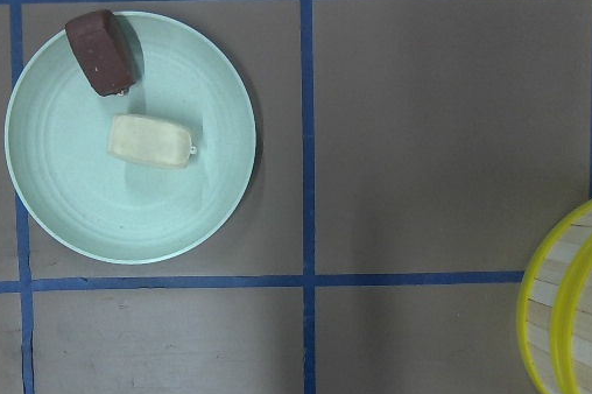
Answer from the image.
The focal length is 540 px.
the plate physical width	20 centimetres
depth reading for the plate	45 centimetres
